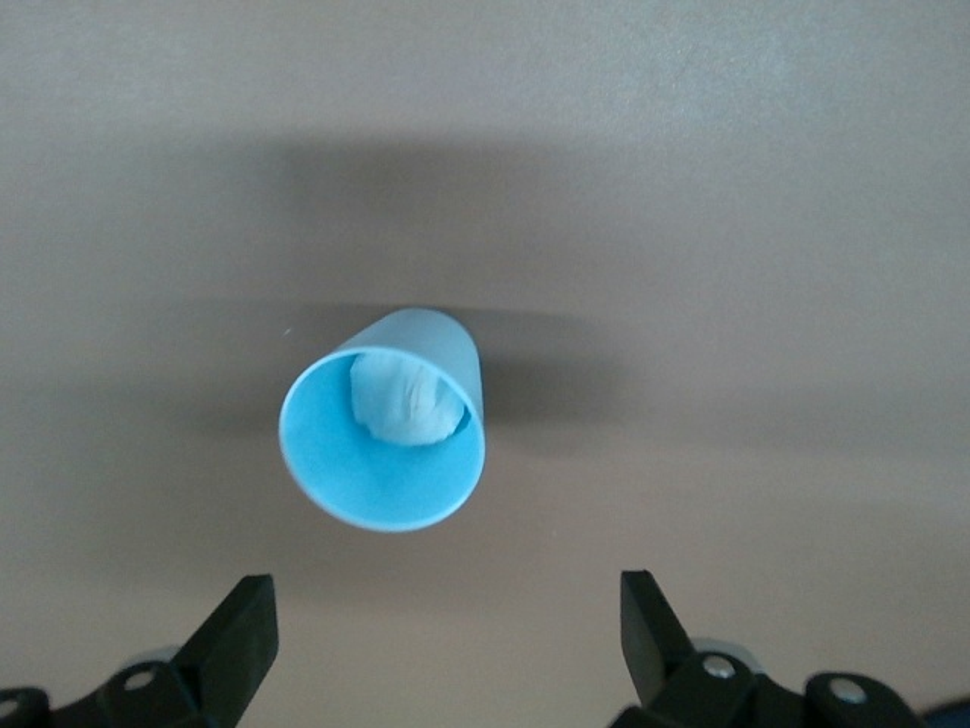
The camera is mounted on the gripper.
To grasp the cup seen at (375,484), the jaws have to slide left.
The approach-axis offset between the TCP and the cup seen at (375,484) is 92 millimetres.
